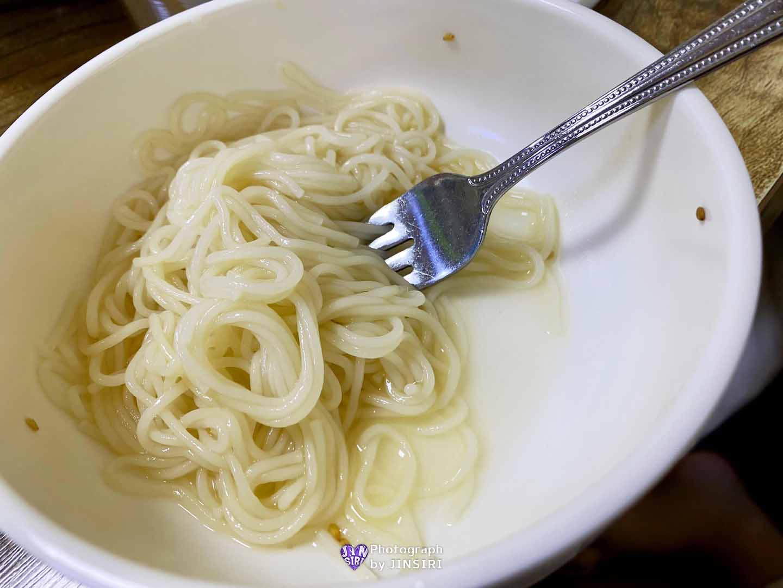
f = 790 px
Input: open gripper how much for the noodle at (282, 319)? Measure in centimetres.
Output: 11.5 cm
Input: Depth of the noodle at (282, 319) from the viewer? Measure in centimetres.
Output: 19.6 cm
